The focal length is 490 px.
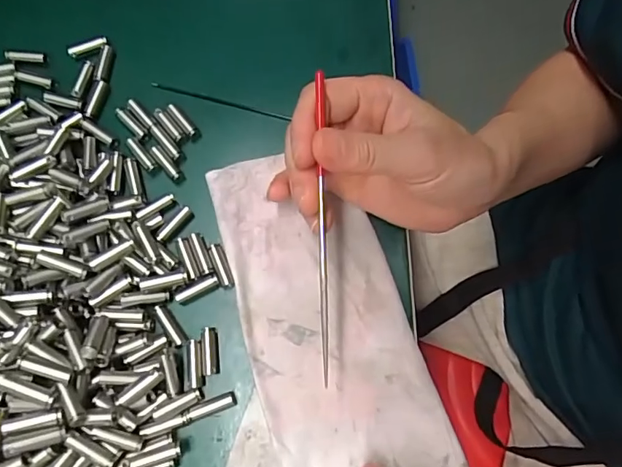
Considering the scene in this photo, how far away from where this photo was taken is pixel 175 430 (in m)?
0.250

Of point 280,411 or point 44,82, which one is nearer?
point 280,411

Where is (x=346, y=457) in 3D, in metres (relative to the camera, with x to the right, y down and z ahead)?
(0.018, 0.113, 0.246)

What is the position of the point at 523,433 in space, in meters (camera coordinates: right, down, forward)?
(0.208, 0.196, 0.480)

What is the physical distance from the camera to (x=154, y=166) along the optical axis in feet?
0.942

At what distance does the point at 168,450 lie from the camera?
24.1 cm

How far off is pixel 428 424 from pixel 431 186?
0.119m

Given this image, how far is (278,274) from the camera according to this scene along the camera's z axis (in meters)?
0.271

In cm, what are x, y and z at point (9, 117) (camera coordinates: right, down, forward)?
(-18.1, -7.0, 29.8)

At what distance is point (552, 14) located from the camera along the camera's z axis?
1123mm

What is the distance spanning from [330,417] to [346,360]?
0.097ft

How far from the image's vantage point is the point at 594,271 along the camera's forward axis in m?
0.329

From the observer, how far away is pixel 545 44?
3.855ft

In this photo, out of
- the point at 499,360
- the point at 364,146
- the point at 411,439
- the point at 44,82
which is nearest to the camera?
the point at 364,146

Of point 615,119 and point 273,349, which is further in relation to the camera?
point 615,119

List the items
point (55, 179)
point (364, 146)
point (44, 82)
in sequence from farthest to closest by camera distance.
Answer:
1. point (44, 82)
2. point (55, 179)
3. point (364, 146)

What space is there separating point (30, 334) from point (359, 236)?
172 millimetres

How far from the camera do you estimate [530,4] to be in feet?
3.520

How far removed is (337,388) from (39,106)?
0.792 ft

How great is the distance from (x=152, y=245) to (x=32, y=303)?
2.53 inches

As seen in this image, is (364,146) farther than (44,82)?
No

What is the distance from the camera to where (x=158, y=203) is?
0.281 metres

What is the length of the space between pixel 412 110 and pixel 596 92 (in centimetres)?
17.1
